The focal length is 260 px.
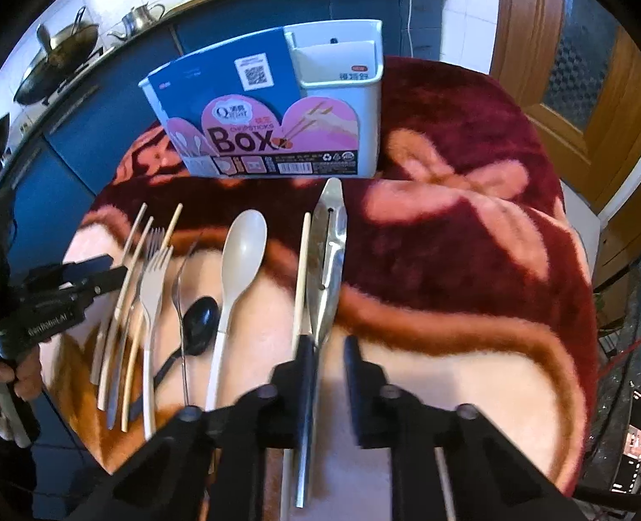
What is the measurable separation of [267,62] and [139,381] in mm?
222

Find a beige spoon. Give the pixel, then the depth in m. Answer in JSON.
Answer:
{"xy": [236, 262], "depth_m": 0.155}

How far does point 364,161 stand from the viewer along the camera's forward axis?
0.181 m

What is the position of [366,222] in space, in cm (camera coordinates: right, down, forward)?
(3.0, -2.5, 16.5)

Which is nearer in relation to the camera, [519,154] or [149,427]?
[149,427]

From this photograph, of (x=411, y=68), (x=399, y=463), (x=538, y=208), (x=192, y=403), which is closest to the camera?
(x=399, y=463)

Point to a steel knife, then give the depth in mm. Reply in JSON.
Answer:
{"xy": [329, 254], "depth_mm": 154}

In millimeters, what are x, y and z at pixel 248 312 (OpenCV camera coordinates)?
(-43, 30, 148)

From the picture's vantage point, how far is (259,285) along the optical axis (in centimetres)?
15.4

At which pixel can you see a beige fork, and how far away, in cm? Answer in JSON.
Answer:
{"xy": [154, 279], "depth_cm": 15.6}

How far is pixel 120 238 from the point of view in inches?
8.03

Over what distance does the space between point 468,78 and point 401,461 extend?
443mm

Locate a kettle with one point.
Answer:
(142,17)

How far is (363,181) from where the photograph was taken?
18.2cm

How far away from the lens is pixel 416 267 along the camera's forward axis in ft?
0.475

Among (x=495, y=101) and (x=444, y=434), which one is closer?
(x=444, y=434)

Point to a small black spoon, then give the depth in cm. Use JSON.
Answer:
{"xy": [199, 321], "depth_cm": 13.8}

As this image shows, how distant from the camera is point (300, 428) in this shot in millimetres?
67

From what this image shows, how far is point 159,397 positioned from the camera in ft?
0.416

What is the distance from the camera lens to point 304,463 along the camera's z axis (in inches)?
3.82

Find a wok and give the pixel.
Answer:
(55, 57)

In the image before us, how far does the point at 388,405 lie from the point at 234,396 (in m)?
0.094
